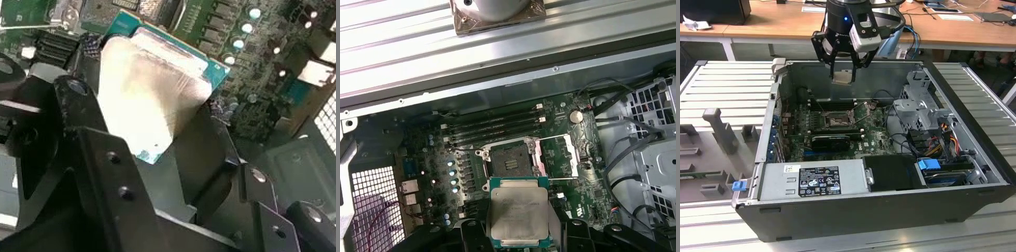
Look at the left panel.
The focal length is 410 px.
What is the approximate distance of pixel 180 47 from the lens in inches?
5.54

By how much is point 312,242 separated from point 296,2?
9.51 inches

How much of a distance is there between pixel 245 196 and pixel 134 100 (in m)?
0.057

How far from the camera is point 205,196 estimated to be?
12.9 cm

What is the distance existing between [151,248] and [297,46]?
29.2cm

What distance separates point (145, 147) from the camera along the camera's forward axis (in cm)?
16.2

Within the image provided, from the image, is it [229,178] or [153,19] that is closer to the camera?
[229,178]

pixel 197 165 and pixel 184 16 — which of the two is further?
pixel 184 16

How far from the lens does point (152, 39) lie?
0.448ft

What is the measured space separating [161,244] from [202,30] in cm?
26.3

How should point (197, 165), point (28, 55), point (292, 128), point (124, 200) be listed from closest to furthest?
point (124, 200) < point (197, 165) < point (28, 55) < point (292, 128)

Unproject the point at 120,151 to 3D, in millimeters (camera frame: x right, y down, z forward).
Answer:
(-10, 6, 89)

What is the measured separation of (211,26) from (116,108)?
186 mm

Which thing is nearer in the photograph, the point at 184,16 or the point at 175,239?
the point at 175,239

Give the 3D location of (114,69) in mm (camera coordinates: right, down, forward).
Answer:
(-18, -19, 140)

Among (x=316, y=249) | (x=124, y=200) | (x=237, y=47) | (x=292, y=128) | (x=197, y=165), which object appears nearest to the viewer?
(x=124, y=200)

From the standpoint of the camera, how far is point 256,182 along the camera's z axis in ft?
0.390

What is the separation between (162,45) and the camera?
13.8 centimetres

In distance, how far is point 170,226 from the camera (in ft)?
0.285

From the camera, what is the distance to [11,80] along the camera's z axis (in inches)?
3.79

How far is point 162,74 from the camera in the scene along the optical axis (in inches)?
5.63

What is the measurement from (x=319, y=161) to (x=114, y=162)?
251 mm

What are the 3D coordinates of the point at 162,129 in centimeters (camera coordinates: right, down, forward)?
(-0.2, 0.1, 15.7)
